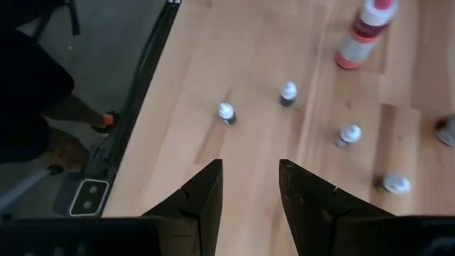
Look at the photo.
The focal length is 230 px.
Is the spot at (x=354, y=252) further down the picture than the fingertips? yes
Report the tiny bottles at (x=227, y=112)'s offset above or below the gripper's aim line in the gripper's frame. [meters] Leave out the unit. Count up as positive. -0.025
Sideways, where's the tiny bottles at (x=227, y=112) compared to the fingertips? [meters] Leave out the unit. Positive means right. -0.017
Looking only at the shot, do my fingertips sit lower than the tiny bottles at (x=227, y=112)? yes
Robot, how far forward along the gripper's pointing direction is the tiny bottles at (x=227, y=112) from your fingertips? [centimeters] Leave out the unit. 17.1
